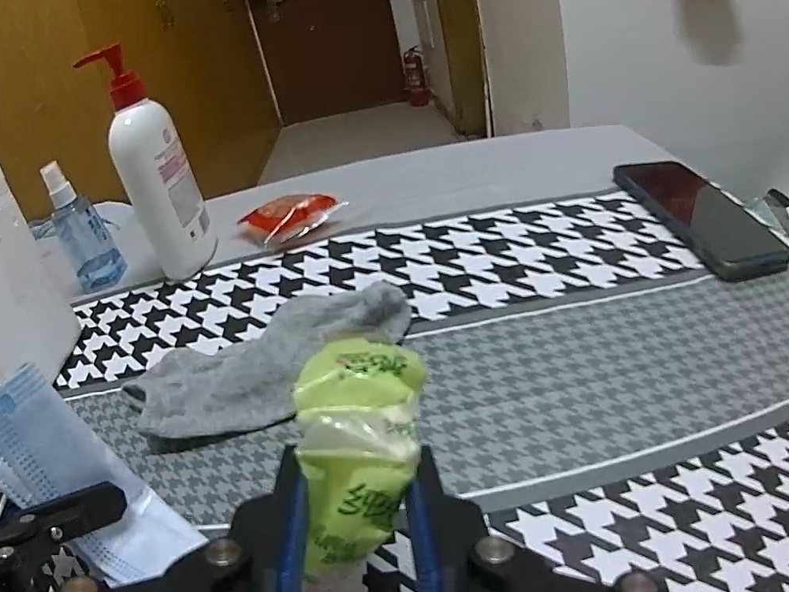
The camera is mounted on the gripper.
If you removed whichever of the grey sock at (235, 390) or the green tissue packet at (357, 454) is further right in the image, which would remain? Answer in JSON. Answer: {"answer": "the grey sock"}
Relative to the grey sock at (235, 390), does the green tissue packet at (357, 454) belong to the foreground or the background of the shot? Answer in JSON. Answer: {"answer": "the foreground"}
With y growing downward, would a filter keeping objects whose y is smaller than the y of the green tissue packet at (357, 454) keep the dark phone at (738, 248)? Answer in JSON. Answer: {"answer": "yes"}
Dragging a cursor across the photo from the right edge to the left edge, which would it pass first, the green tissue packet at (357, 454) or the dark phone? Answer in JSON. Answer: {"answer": "the dark phone"}
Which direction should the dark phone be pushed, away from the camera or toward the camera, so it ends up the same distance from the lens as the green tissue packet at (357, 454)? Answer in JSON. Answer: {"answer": "toward the camera"}
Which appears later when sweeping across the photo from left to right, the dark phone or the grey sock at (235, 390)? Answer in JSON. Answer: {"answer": "the dark phone"}
